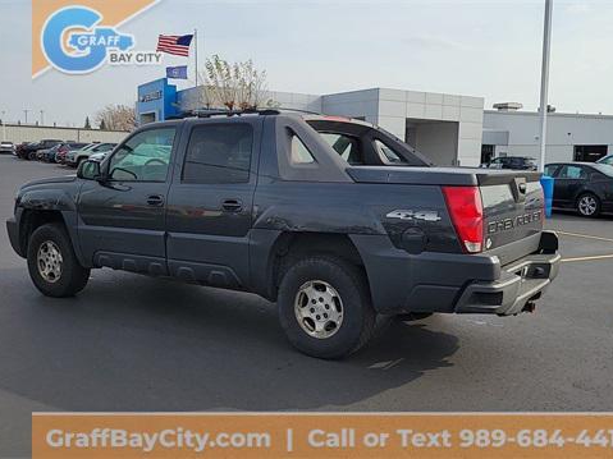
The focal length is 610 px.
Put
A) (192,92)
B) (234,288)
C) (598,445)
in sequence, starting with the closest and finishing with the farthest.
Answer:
(598,445), (234,288), (192,92)

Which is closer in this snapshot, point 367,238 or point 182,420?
point 182,420

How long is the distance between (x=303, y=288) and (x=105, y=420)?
1.72m

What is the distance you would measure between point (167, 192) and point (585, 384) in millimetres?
3791

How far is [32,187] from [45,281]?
1.06m

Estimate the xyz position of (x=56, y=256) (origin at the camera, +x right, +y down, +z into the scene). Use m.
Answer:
(-2.62, 0.28, 6.53)

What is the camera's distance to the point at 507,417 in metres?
3.71

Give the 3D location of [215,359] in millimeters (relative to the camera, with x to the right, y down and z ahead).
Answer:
(-699, 1008, 4724)

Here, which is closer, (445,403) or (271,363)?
(445,403)

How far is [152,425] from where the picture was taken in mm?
3640

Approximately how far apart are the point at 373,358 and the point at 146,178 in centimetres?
275

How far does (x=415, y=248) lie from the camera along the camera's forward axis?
421 centimetres

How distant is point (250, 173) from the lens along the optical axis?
507 cm

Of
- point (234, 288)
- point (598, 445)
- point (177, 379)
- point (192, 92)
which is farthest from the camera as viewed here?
point (192, 92)

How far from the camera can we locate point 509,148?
49994 millimetres

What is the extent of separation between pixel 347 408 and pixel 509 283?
55.9 inches

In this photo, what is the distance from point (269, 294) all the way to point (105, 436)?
6.06ft

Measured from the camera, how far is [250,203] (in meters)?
4.98

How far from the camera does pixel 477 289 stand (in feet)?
13.2

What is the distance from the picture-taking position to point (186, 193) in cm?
540

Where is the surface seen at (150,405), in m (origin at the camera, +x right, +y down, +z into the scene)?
(-0.98, 1.11, 3.88)

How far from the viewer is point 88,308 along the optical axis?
244 inches

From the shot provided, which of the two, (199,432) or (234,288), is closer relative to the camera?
(199,432)
